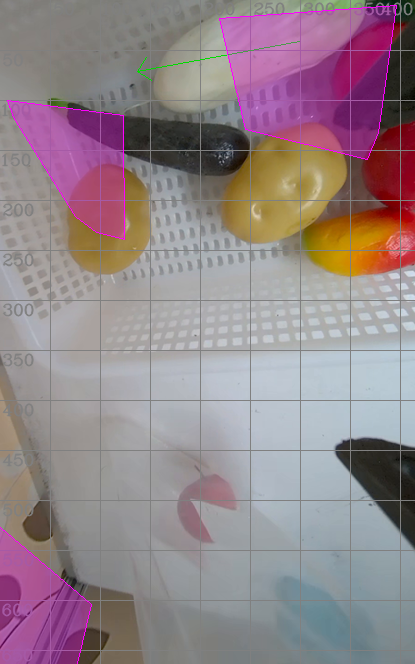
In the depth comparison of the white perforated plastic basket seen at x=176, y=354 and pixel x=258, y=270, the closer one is the white perforated plastic basket seen at x=176, y=354.
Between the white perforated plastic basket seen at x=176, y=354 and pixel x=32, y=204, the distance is 16.4 centimeters.
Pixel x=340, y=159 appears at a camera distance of 20.9 centimeters.
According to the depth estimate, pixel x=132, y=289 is 30.9 centimeters from the camera.
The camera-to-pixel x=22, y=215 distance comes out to 22.5 centimeters.
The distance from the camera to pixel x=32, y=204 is 23.0 centimeters.
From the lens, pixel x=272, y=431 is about 39.8 centimeters away.
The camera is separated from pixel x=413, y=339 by 20.5 centimeters.
